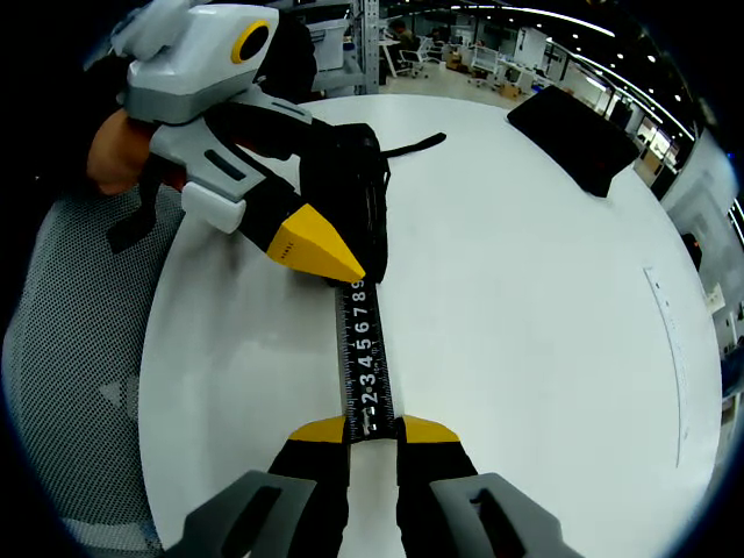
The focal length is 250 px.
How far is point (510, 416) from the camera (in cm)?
12.3
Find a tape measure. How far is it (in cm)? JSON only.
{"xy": [370, 417], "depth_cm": 10.2}
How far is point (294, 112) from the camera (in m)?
0.15
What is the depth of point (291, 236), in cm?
11.1
